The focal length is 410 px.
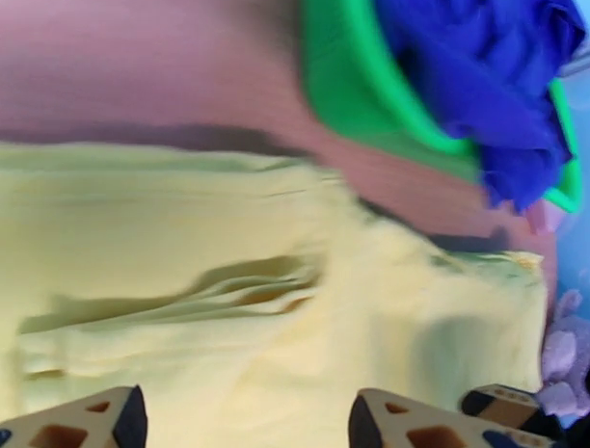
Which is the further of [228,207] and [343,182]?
[343,182]

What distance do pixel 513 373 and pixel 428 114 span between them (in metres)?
0.33

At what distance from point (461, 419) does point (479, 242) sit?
318mm

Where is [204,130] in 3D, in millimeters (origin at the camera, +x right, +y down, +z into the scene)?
(-52, -54, 228)

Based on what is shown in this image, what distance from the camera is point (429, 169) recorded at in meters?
0.33

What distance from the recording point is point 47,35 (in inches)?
7.24

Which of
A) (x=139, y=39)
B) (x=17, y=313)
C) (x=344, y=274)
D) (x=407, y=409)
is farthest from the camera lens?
(x=344, y=274)

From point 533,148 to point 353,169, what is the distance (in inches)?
5.10

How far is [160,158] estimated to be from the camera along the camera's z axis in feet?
0.69

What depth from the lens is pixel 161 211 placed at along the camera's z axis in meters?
0.21

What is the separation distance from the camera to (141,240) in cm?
19.8

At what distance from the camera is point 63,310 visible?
171 millimetres

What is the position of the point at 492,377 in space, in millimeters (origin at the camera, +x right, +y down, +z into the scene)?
(199, 151, 342)

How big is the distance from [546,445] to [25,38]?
1.251 ft

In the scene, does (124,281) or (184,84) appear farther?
(184,84)

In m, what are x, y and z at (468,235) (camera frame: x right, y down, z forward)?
(0.160, 0.011, 0.347)

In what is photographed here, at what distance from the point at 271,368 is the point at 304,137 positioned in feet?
0.48

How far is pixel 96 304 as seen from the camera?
18.1 centimetres

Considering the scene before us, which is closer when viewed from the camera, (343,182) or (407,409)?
(407,409)

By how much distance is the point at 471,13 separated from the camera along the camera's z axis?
0.22m

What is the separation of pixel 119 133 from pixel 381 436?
7.67 inches

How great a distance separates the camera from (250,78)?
25.2cm

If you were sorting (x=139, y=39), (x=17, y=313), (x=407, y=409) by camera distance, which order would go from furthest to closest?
1. (x=139, y=39)
2. (x=17, y=313)
3. (x=407, y=409)
